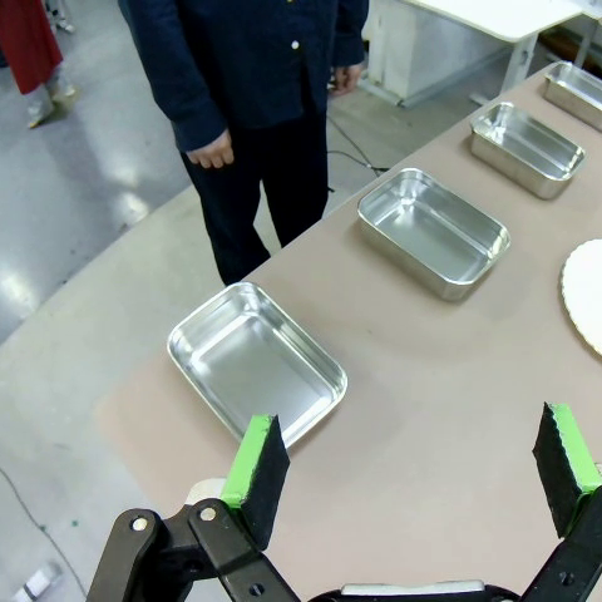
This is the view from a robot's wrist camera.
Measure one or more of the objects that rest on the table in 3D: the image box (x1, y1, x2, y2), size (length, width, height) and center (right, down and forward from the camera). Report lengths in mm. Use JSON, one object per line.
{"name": "rectangular metal tray", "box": [167, 282, 347, 446], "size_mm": [176, 130, 47], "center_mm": [-53, 73, 499]}
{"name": "rectangular metal tray", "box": [359, 168, 510, 301], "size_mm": [185, 138, 53], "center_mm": [165, -88, 576]}

